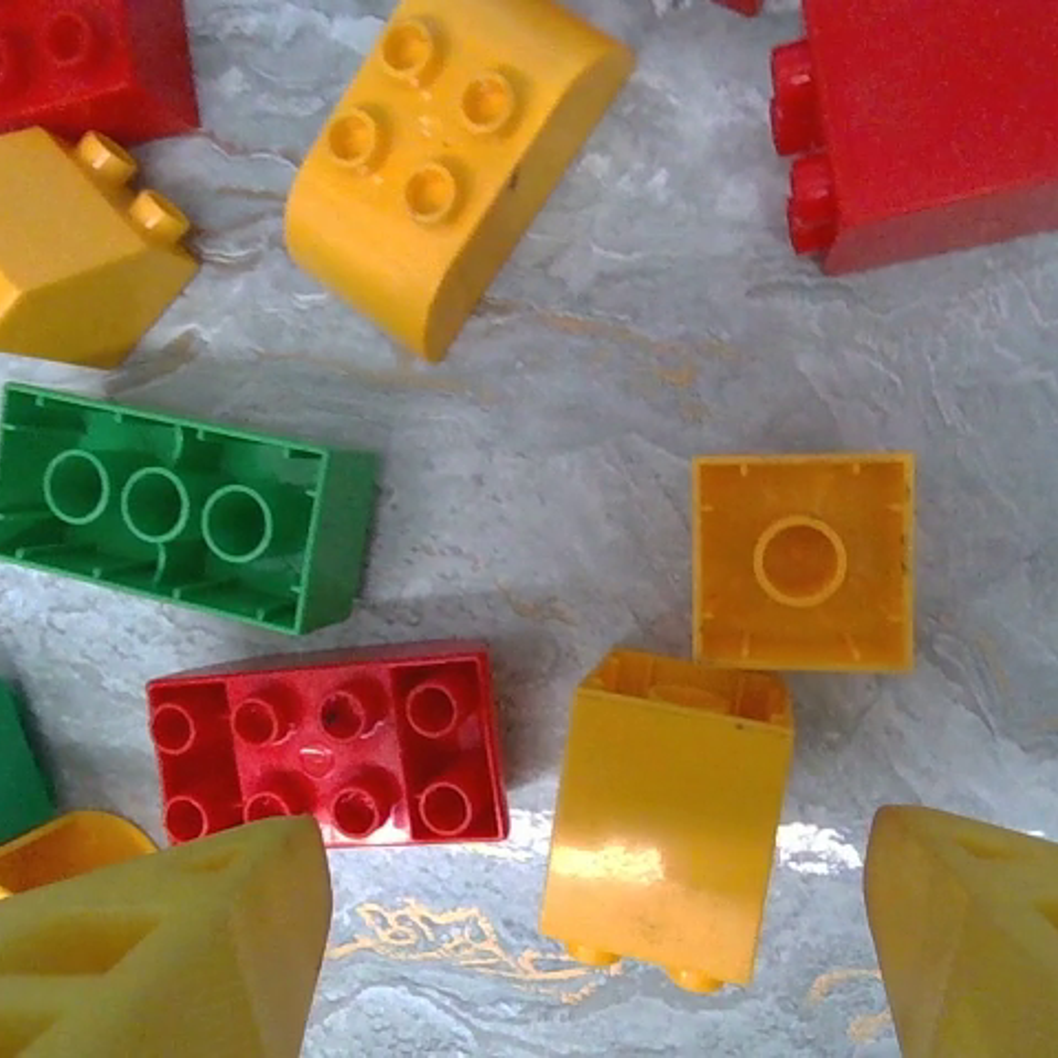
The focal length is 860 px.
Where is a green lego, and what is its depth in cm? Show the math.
Pixel: (230, 523)
Endpoints: (160, 599), (195, 421)
Apparent span = √((195 − 160)² + (599 − 421)²) = 181 px
Actual span ≈ 3.2 cm
Depth = focal length × actual span ÷ apparent span = 860 × 3.2 ÷ 181 = 15.2 cm
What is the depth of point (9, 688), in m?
0.180
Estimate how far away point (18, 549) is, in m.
0.155
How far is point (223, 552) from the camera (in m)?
0.143
